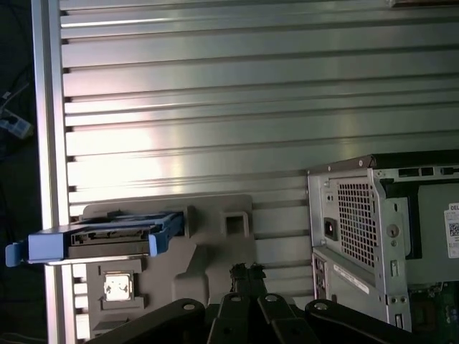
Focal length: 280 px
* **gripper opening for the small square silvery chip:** 1.3 inches
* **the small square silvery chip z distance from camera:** 13.7 inches
